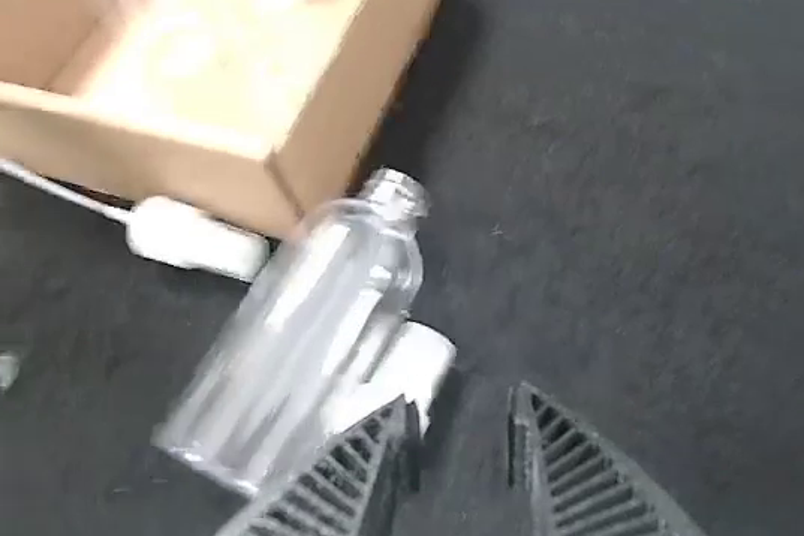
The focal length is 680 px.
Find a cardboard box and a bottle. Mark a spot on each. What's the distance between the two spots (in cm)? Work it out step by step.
Cardboard box: pixel (141, 139), depth ≈ 19.8 cm
Bottle: pixel (318, 319), depth ≈ 18.9 cm
Offset across the image ≈ 7.5 cm
Depth offset = 19.8 - 18.9 = 0.9 cm
Total distance = √(offset across the image² + depth offset²) = √(7.5² + 0.9²) = 7.6 cm
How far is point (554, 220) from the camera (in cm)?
22.6
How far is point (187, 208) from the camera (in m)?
0.226
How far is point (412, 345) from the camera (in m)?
0.197
